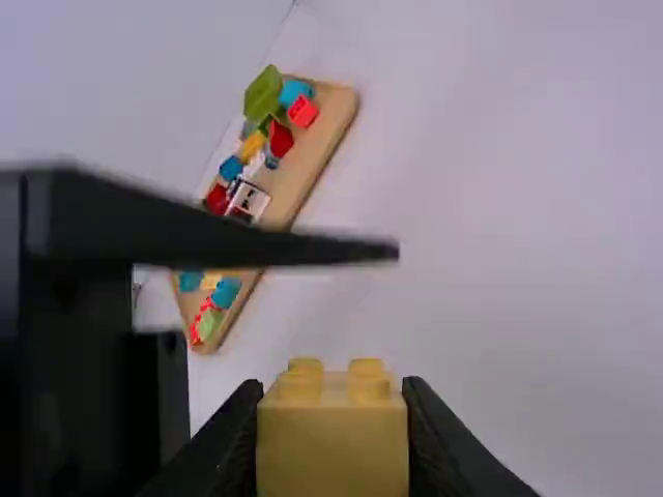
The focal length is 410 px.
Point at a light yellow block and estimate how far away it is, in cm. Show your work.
Position in the image: (333, 427)
Edge pixels: (258, 427), (406, 427)
Span in pixels = 406 - 258 = 148 px
Real span ≈ 3.0 cm
Distance = focal length * real span / span in pixels = 410 * 3.0 / 148 = 8.3 cm
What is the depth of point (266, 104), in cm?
55.8
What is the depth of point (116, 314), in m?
0.116
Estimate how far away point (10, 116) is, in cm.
62.0
